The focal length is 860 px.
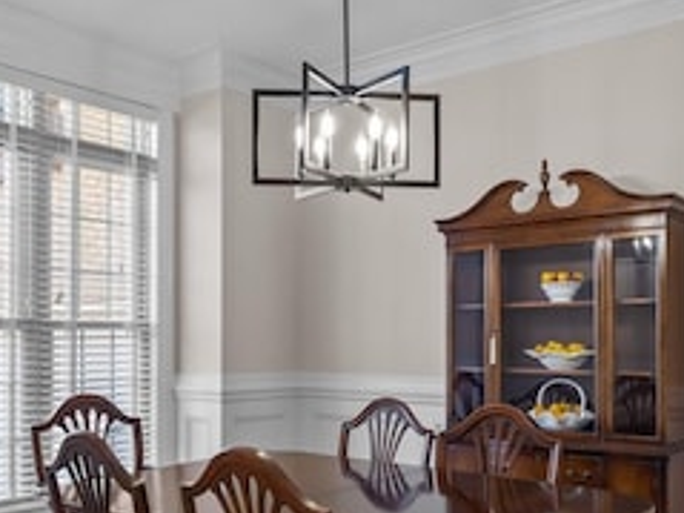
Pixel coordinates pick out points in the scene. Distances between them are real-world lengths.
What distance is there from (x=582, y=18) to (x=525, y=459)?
2042mm

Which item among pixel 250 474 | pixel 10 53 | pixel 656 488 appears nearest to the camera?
pixel 250 474

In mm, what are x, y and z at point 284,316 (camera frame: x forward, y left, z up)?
(5051, 336, -374)

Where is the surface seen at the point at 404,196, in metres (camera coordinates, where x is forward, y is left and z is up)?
(4.67, -0.34, 0.30)

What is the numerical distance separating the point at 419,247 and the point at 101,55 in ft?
6.30

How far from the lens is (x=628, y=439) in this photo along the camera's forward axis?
3.34m

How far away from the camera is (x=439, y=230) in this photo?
4151 millimetres

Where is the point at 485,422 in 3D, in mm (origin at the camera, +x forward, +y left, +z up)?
(3031, -517, -607)

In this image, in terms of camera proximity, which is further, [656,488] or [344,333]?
[344,333]

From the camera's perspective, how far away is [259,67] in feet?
16.1

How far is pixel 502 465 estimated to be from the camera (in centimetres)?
298

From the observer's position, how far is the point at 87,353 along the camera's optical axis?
442 centimetres

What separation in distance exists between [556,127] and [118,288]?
2397mm

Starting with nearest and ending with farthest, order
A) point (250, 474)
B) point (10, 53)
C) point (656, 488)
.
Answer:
point (250, 474) < point (656, 488) < point (10, 53)

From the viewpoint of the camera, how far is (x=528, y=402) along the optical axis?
3.80m

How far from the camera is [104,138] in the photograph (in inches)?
182

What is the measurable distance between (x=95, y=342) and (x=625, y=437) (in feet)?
8.80

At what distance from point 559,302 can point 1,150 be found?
269 centimetres

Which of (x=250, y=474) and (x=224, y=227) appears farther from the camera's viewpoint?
(x=224, y=227)

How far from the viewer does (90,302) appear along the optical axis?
447 cm

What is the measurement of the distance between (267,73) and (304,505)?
369cm

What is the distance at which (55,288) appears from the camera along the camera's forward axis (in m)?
4.31

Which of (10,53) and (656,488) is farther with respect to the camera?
(10,53)
